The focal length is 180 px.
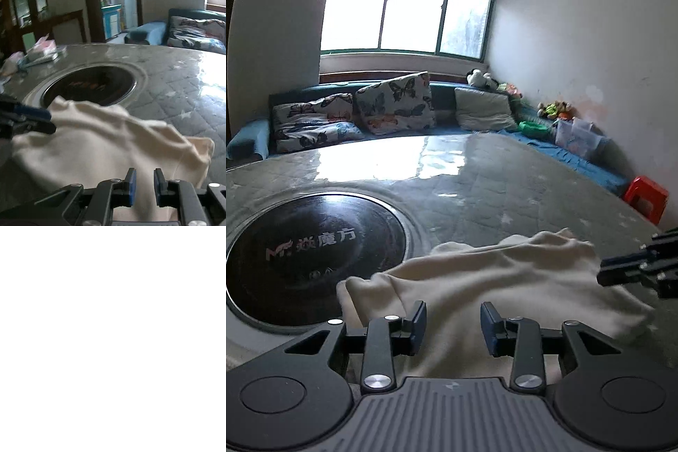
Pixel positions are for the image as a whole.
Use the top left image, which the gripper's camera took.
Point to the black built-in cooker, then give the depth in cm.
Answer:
(91, 85), 43.5 cm

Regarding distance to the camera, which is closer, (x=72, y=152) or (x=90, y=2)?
(x=72, y=152)

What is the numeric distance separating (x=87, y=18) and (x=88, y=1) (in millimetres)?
288

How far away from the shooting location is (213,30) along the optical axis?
1.512m

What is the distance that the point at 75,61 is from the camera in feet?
1.976

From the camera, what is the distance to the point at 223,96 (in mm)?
315

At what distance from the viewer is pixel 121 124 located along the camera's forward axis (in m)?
0.212

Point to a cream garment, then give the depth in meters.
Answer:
(101, 145), 0.200 meters

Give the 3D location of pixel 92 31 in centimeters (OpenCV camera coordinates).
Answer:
(-35.9, -128.9, 262.4)

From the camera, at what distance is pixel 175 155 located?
0.167 metres

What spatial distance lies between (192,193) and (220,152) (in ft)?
0.578

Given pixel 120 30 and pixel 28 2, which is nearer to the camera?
pixel 28 2

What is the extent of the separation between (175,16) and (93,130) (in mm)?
2016

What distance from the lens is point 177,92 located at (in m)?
0.345

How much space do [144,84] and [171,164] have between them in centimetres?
25.6

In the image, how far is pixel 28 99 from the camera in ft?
1.421

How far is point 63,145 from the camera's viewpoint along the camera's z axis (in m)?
0.237

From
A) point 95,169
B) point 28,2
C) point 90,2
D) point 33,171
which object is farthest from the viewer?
point 28,2

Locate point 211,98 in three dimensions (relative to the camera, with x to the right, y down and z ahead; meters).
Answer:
(0.191, -0.032, 0.315)
